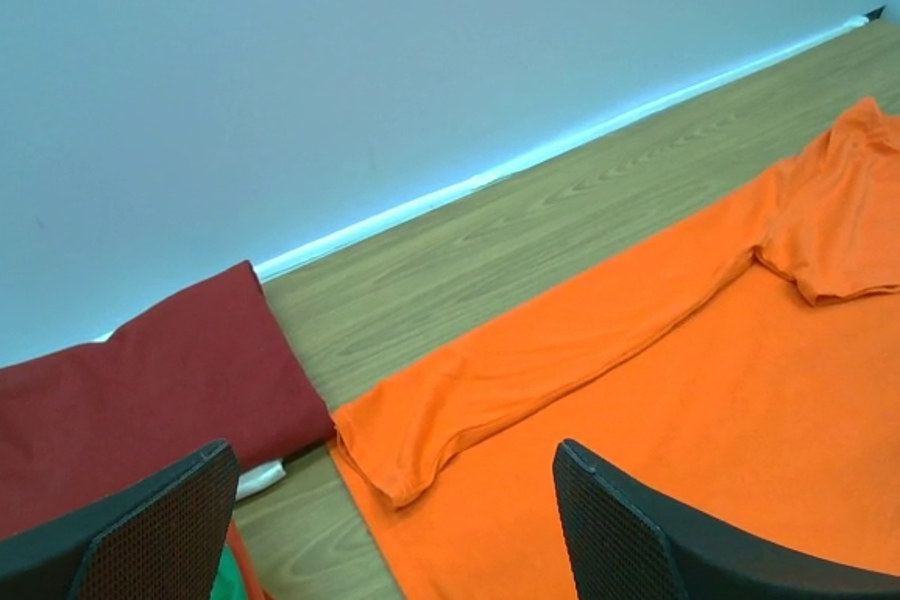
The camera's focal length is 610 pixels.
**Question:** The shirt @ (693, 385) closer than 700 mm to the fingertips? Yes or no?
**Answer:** Yes

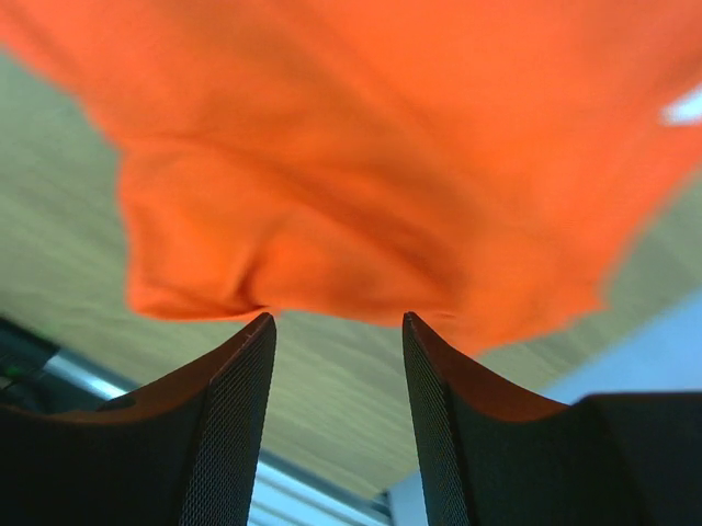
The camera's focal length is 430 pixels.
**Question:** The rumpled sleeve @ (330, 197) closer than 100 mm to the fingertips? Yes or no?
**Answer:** Yes

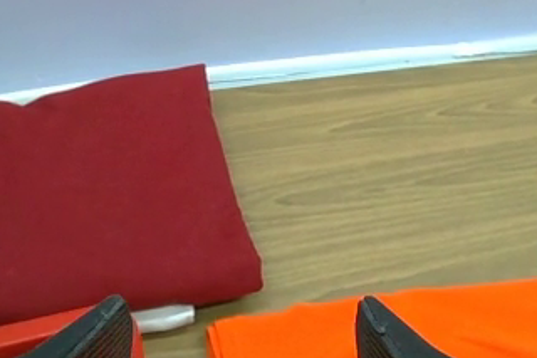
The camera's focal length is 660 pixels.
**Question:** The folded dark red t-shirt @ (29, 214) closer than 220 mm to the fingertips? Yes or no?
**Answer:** No

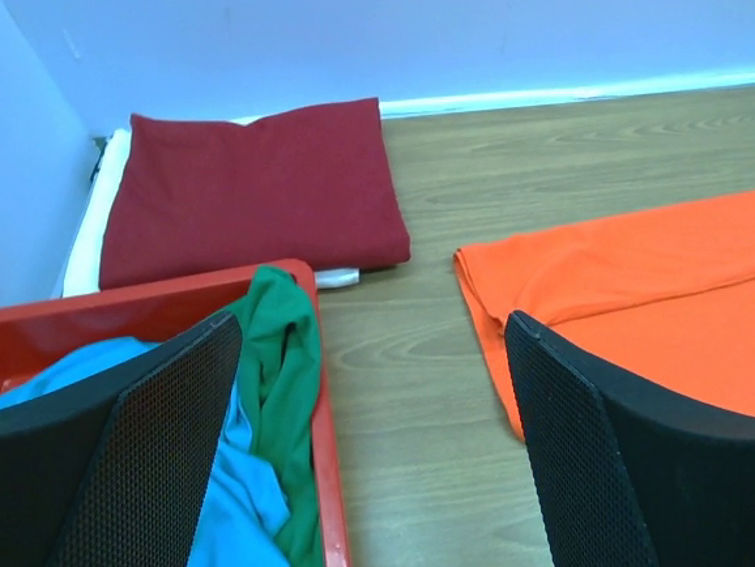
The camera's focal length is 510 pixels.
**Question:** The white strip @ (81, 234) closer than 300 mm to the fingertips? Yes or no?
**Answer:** No

